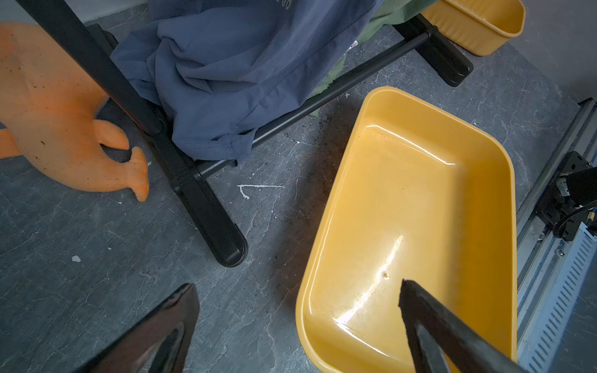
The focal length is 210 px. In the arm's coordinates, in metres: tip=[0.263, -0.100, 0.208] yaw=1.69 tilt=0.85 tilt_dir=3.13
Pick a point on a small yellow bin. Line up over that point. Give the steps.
Small yellow bin: at (419, 214)
Spot straight below the gripper: (277, 276)
Gap right in the picture ≈ 0.226 m
Gap up in the picture ≈ 0.084 m
Picture right, in the arm's axes = (cos(yaw), sin(yaw)) = (cos(1.69), sin(1.69)) = (-0.119, 0.993)
Picture up, in the arm's axes = (-sin(yaw), cos(yaw)) = (-0.993, -0.119)
Move = gap right * picture right + gap up * picture up = 0.226 * (-0.119, 0.993) + 0.084 * (-0.993, -0.119) = (-0.110, 0.214) m
Goal = tip + move = (0.263, -0.100) + (-0.110, 0.214) = (0.153, 0.114) m
Distance to move = sqrt((-0.110)^2 + 0.214^2) = 0.241 m
Lined up before the move (within 0.02 m)? 0.241 >= 0.02, so no
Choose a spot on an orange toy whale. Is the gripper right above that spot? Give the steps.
Orange toy whale: at (50, 96)
Spot straight below the gripper: (277, 276)
Gap right in the picture ≈ -0.257 m
Gap up in the picture ≈ 0.175 m
Picture right, in the arm's axes = (cos(yaw), sin(yaw)) = (cos(1.69), sin(1.69)) = (-0.119, 0.993)
Picture up, in the arm's axes = (-sin(yaw), cos(yaw)) = (-0.993, -0.119)
Move = gap right * picture right + gap up * picture up = -0.257 * (-0.119, 0.993) + 0.175 * (-0.993, -0.119) = (-0.143, -0.276) m
Goal = tip + move = (0.263, -0.100) + (-0.143, -0.276) = (0.120, -0.376) m
Distance to move = sqrt((-0.143)^2 + (-0.276)^2) = 0.311 m
Lined up (within 0.02 m)? 0.311 >= 0.02, so no
